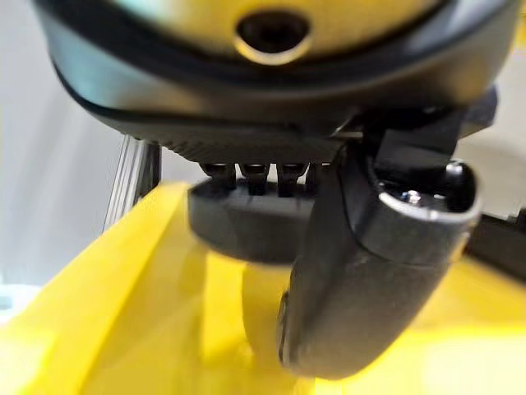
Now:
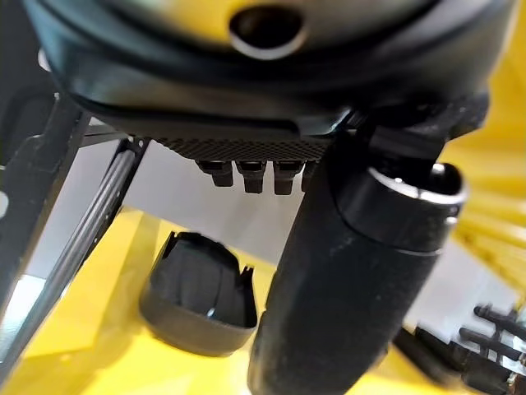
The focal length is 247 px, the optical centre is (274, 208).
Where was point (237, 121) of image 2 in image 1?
on the gripper
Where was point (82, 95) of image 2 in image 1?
on the gripper
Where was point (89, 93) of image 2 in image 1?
on the gripper
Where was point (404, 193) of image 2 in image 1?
moved
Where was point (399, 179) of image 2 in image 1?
moved
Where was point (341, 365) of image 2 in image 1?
on the gripper
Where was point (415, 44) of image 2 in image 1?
on the gripper
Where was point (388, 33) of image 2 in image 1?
on the gripper
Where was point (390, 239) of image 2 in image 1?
on the gripper
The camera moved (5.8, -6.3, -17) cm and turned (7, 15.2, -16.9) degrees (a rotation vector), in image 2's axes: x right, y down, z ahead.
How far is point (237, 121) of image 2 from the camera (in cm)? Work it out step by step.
Same point in image 1: it moves with the camera, so can't triangulate
Depth by eye ≈ 6.0 cm
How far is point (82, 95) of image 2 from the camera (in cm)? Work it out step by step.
Same point in image 1: it moves with the camera, so can't triangulate
Depth by eye ≈ 5.6 cm
